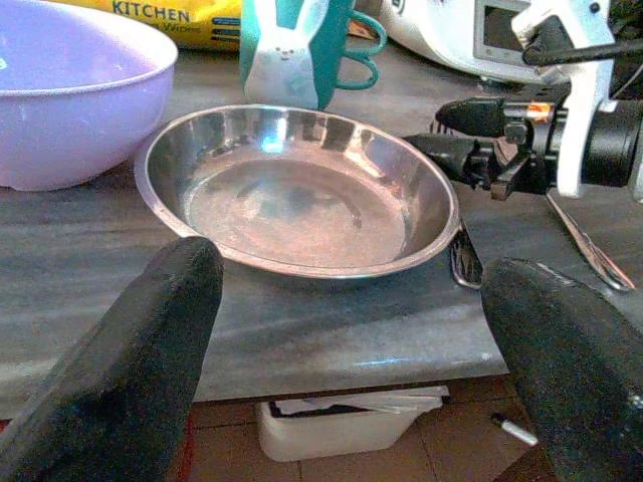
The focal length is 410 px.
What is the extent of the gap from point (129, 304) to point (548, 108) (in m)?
0.225

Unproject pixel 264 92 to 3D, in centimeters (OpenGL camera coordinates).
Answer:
(-4.5, 10.6, -29.5)

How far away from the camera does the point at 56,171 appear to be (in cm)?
17.4

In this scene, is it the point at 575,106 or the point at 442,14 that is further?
the point at 442,14

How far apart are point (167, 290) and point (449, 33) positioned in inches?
20.93

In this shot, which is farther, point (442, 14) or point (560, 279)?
point (442, 14)

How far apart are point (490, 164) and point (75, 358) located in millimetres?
233

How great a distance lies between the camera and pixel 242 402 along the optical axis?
0.158 meters

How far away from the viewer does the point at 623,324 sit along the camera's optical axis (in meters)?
0.067

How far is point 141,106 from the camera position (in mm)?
174

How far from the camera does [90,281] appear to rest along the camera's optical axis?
0.161 metres

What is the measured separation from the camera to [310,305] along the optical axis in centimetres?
17.7

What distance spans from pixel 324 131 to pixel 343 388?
174 mm

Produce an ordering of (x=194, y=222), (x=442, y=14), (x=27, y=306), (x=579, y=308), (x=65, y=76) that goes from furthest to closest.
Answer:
(x=442, y=14) > (x=65, y=76) > (x=194, y=222) > (x=27, y=306) > (x=579, y=308)

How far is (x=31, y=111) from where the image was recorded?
14.6 centimetres

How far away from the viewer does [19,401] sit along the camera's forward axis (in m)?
0.127

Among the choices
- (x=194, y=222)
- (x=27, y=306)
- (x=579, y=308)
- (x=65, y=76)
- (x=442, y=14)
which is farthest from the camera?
(x=442, y=14)

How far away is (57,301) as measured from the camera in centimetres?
15.1

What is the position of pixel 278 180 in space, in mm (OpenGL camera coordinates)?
(-29, 34, -243)

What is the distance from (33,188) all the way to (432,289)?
0.642 feet

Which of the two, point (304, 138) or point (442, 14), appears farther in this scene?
point (442, 14)

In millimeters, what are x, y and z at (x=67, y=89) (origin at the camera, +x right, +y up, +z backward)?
(-95, 54, -146)

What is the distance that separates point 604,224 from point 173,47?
12.07 inches
